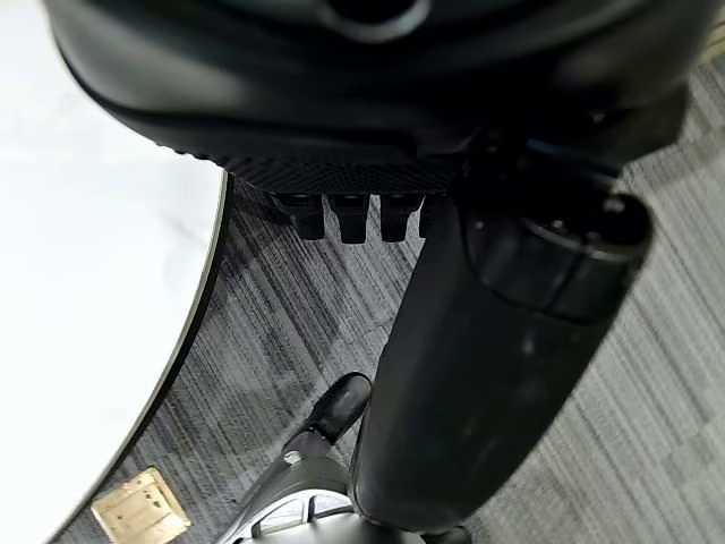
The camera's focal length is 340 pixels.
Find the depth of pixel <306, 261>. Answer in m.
0.626 metres

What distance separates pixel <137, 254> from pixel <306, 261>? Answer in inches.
15.6 inches

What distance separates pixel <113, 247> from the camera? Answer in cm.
23.0 centimetres

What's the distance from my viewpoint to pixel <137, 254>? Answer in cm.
23.1 centimetres

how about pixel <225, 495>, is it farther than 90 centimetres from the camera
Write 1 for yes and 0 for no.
0

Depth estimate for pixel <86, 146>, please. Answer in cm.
23.7 centimetres

